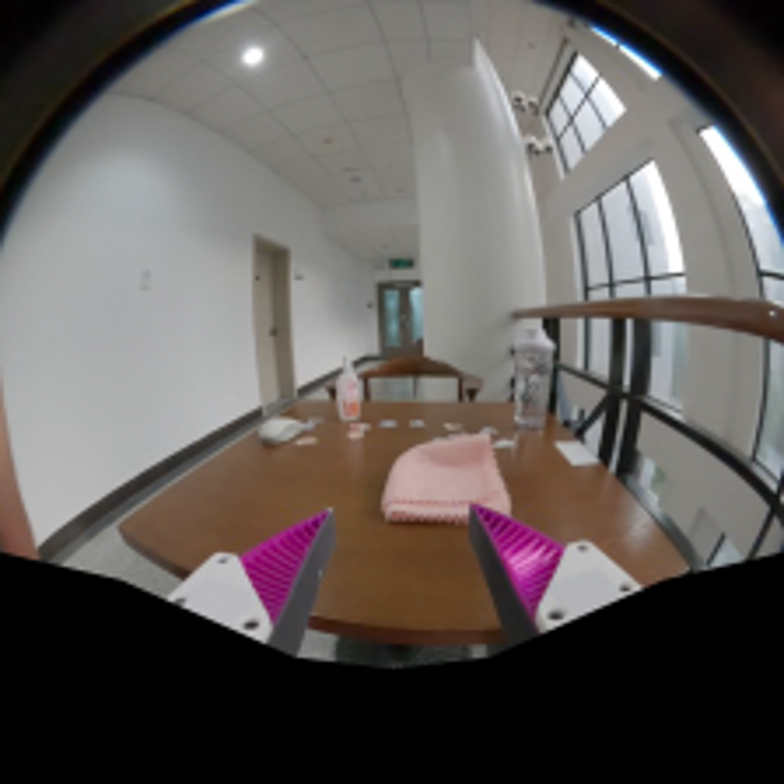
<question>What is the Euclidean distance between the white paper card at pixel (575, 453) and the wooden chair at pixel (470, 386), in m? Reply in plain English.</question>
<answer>Somewhere around 0.624m.</answer>
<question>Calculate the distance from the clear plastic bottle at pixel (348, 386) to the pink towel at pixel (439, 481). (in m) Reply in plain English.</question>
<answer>Close to 0.352m.</answer>
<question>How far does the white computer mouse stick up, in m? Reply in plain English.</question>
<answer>Its top is 0.034m up.</answer>
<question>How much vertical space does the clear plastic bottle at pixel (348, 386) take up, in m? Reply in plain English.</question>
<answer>It stands 0.104m high.</answer>
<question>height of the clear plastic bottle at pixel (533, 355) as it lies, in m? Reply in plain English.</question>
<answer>It stands 0.185m high.</answer>
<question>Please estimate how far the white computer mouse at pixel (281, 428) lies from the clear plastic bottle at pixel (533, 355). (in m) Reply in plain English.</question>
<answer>Best guess: 0.506m.</answer>
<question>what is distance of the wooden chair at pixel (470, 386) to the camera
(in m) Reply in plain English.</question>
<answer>That's 1.067m.</answer>
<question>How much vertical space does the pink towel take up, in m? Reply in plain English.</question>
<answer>It stands 0.051m high.</answer>
